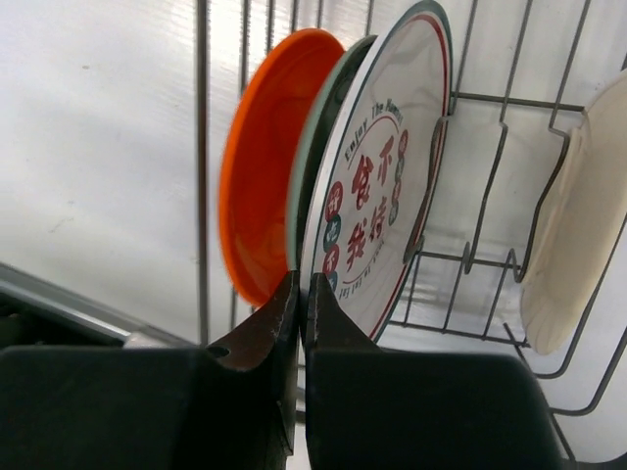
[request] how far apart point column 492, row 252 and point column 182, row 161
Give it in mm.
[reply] roughly 245 millimeters
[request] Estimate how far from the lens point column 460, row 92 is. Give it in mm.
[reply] 251 millimeters, roughly.
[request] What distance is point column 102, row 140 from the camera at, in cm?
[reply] Looks like 30.2 centimeters.
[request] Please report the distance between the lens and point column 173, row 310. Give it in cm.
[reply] Estimated at 34.7 centimeters.
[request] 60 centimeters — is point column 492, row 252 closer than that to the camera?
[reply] Yes.
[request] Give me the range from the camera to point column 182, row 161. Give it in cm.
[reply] Maybe 29.9 centimeters.
